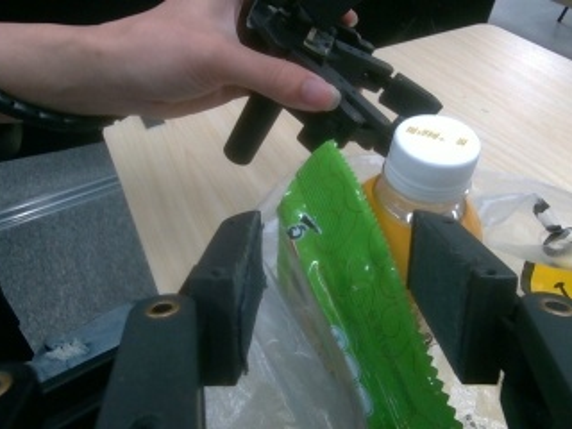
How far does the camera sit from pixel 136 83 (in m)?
0.21

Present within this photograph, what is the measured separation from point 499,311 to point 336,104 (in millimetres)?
150

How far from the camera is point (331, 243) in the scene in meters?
0.13

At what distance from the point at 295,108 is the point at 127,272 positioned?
3.215 ft

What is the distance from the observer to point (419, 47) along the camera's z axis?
0.55 meters

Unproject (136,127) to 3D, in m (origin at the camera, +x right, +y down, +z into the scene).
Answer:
(-0.160, -0.094, 0.425)

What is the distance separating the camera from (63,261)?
1.10m

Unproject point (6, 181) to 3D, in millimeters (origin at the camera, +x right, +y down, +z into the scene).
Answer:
(-926, -110, 1320)

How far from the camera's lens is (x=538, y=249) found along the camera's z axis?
0.745 feet

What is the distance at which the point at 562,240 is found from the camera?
0.713 ft

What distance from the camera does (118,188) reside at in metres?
1.28

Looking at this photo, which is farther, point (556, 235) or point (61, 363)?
point (61, 363)

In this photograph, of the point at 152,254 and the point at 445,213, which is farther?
the point at 152,254

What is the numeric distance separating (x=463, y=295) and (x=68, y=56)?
22.4 centimetres

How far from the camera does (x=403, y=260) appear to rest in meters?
0.14

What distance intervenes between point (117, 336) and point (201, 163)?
0.17 metres

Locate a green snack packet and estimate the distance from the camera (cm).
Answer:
[344, 276], 12.5 cm

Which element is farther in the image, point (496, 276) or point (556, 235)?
point (556, 235)
